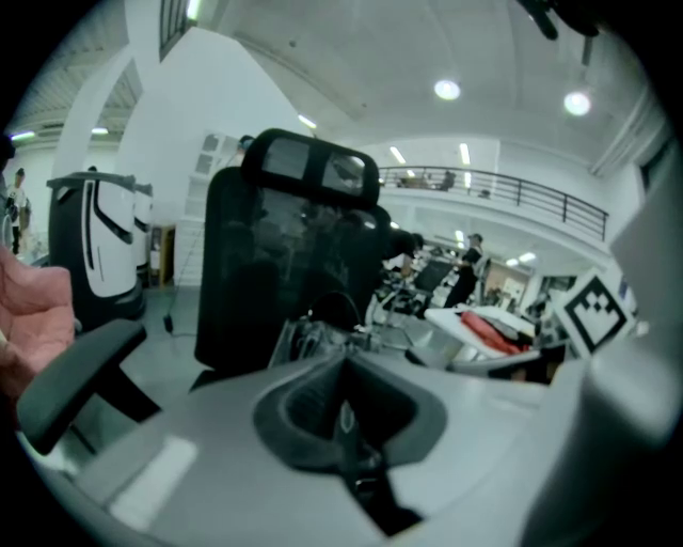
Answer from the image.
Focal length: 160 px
Pixel x=455, y=171 and pixel x=231, y=249 differ in depth, and the closer of them is pixel x=231, y=249.
Relative to the camera, pixel x=335, y=135 sits at a depth of 4.83 m.
Between pixel x=337, y=139 and pixel x=451, y=219, the lens is nearest to pixel x=451, y=219.
The distance of pixel x=451, y=219 from pixel x=413, y=168 is about 1.85 m.
A string stretched from pixel x=455, y=171 to pixel x=231, y=249 would measure 4.93 m.
The straight-line distance between pixel x=337, y=139 and pixel x=300, y=138 is 6.55 m.
The camera's distance to pixel x=300, y=138 comes out to 0.34 m.
